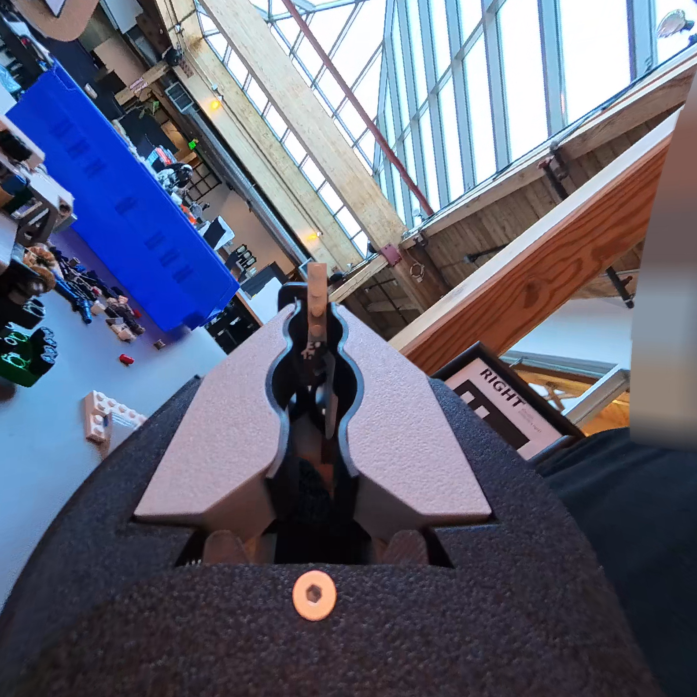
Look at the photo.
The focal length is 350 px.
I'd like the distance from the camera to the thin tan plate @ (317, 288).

Roughly 136mm.

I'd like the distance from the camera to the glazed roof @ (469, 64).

Roughly 4509mm.

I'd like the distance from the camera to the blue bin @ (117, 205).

Roughly 369mm.

